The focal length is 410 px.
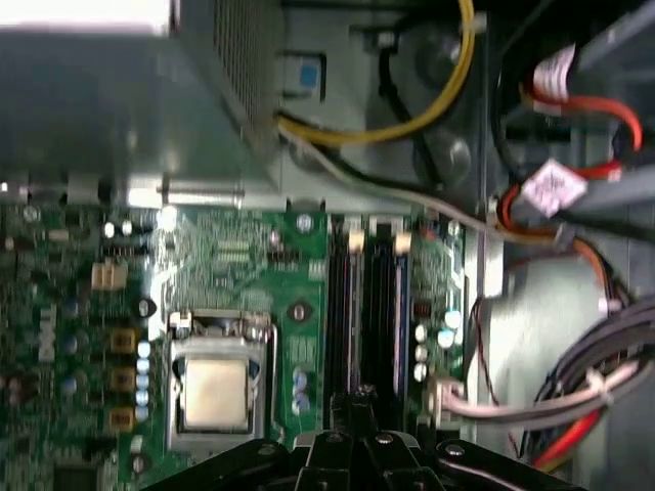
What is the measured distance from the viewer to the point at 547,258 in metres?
0.215

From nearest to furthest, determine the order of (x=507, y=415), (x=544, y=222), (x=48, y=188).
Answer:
(x=507, y=415) < (x=544, y=222) < (x=48, y=188)

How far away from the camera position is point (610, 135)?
20.7 centimetres

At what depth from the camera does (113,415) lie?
0.619 ft

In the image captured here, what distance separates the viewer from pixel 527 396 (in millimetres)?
215

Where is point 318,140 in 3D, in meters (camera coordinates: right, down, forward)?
(-0.003, -0.048, 0.178)

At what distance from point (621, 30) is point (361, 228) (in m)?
0.116

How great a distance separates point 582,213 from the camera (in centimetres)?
13.3

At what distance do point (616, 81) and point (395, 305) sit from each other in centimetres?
12.1

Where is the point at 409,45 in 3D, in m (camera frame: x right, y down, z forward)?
(0.044, -0.108, 0.212)

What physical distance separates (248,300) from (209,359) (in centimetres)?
3.3

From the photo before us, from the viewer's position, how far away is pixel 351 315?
19.3cm

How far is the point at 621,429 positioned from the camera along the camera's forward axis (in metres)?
0.218

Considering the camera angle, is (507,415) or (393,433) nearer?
(393,433)

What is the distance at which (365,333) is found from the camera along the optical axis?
0.628 feet

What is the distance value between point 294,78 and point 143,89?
0.145 meters

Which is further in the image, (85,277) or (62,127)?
(85,277)

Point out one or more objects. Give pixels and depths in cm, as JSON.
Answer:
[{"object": "ram", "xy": [379, 308], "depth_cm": 19.0}, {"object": "processor", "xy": [216, 393], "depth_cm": 19.0}]
